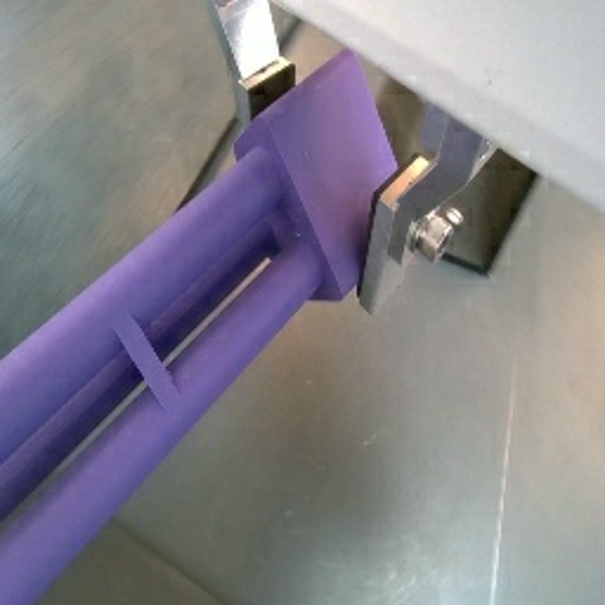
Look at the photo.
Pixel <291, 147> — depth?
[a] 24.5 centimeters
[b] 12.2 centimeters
b
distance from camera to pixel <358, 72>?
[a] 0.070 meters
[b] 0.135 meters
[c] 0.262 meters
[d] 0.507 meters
b
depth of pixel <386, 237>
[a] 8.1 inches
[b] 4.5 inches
b
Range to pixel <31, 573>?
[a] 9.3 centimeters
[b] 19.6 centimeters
a
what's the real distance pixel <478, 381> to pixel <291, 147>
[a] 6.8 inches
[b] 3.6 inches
a
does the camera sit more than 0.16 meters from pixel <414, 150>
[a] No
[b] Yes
b
